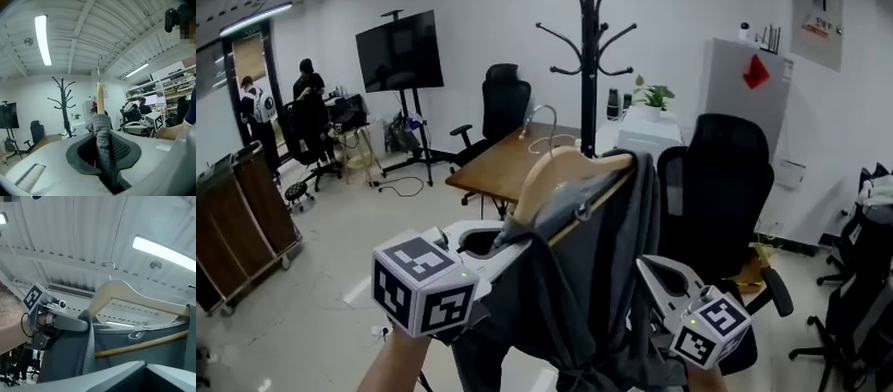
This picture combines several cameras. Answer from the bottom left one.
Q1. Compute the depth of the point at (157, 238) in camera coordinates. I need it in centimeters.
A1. 149.3 centimeters.

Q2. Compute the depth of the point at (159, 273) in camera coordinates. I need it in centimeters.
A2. 205.3 centimeters.

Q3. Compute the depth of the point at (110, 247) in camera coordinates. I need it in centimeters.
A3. 195.7 centimeters.

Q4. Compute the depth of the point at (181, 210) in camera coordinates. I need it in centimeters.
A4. 98.8 centimeters.

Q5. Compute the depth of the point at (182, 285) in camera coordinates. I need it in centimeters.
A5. 205.9 centimeters.

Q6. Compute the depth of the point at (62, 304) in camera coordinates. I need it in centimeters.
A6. 32.7 centimeters.

